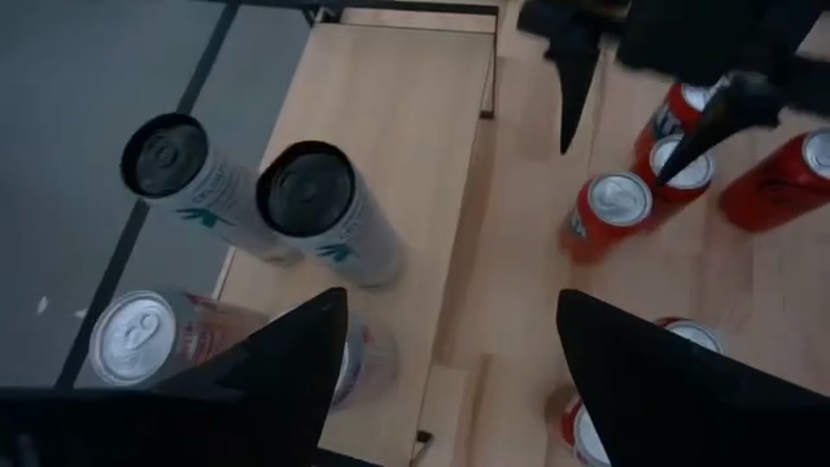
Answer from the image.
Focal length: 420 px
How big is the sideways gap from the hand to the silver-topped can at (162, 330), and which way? 157 mm left.
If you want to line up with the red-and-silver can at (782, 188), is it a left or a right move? Right.
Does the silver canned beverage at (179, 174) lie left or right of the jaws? Left.
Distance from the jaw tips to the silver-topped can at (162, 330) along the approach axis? 110 mm.
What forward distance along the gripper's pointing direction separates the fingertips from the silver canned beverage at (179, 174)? 134 mm.
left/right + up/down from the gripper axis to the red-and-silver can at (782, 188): 329 mm right, then 34 mm down.
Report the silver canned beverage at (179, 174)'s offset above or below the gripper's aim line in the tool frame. 9 mm up.
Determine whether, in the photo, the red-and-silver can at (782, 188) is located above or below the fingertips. Above.
